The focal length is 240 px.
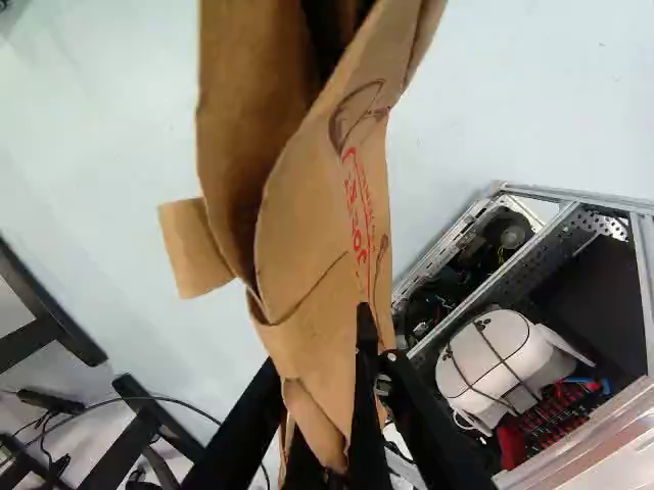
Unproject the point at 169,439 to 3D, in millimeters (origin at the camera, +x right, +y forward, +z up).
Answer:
(-712, 1005, -788)

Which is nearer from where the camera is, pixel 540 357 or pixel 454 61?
pixel 540 357

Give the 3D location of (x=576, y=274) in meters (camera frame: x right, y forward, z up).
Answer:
(0.360, 0.361, -0.031)

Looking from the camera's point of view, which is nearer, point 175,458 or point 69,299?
point 69,299

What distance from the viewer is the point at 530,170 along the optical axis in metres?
0.642

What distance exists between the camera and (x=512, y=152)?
24.82 inches

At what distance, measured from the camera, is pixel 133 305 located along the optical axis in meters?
0.838

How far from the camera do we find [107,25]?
0.561m

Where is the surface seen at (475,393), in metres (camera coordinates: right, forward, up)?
(0.184, 0.322, -0.187)

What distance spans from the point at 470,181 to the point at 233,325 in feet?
2.849

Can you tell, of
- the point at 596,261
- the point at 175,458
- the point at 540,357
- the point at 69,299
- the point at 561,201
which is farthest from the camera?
the point at 175,458

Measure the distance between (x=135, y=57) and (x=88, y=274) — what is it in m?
0.685

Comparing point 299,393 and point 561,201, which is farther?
point 561,201

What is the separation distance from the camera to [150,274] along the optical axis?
0.793m

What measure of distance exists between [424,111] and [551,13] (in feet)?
1.115

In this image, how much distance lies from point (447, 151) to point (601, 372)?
21.30 inches

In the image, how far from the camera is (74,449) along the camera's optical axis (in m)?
1.143

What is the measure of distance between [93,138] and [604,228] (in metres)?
1.152

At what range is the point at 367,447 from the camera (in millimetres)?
86

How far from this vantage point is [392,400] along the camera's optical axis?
0.120 meters

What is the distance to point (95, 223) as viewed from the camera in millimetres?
739

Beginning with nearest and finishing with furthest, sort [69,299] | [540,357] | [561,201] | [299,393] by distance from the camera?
[299,393] < [540,357] < [561,201] < [69,299]

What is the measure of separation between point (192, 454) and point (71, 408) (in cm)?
58.0
